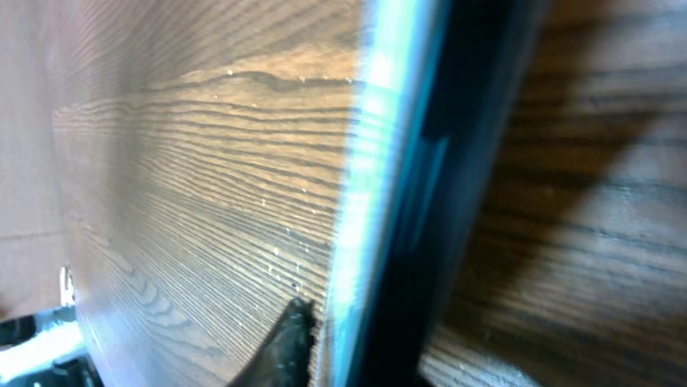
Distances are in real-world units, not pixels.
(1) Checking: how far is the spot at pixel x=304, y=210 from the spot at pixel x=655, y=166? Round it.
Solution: 4 in
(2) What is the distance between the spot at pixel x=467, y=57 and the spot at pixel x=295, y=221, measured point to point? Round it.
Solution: 4 in
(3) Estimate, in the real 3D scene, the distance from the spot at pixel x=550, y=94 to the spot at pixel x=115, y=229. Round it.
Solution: 16 in
